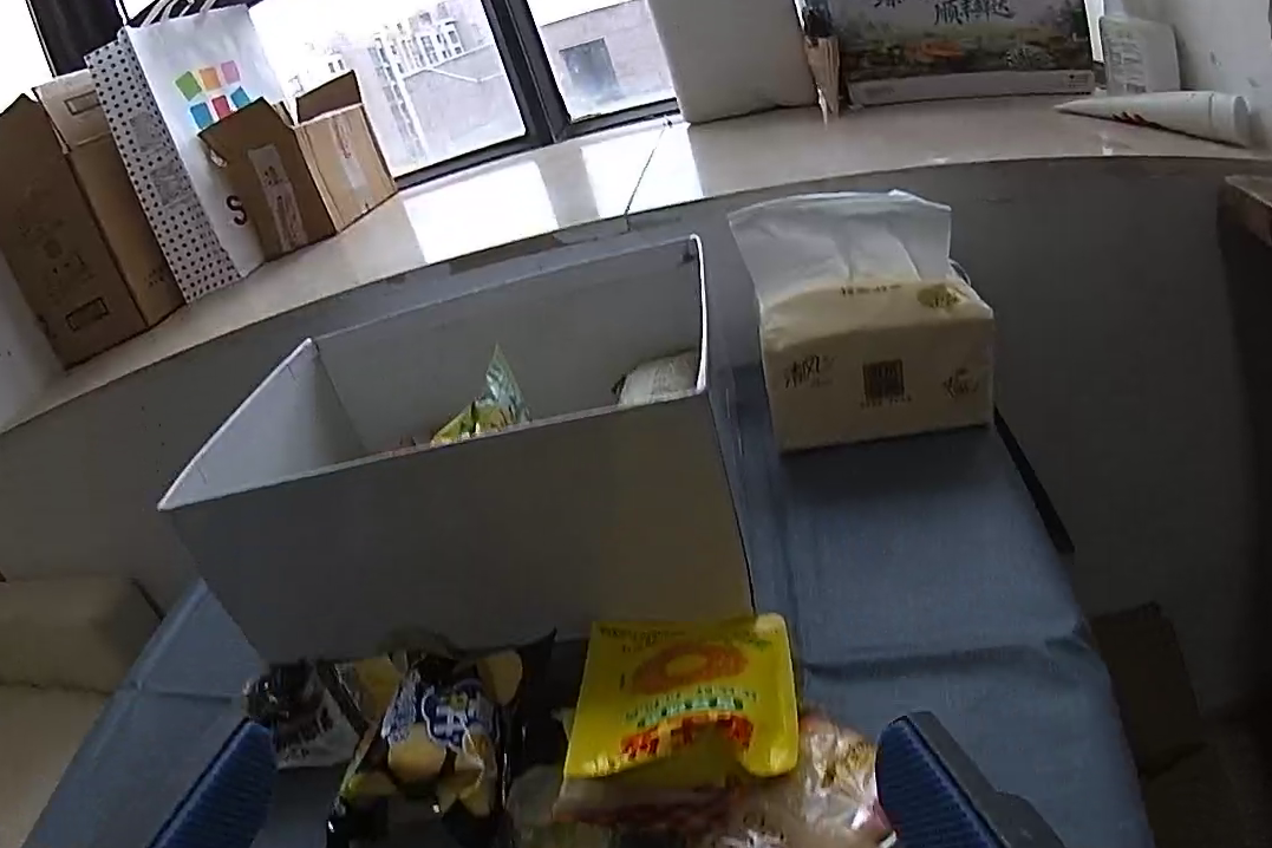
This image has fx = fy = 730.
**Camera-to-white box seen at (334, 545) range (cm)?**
Approximately 33.1 centimeters.

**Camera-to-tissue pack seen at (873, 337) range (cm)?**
Approximately 35.8 centimeters.

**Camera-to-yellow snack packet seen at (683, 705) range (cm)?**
Approximately 24.5 centimeters.

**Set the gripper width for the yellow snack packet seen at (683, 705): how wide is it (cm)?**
I'd estimate 8.2 centimeters.

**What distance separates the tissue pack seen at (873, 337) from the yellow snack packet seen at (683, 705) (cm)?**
23.3 centimeters or so.

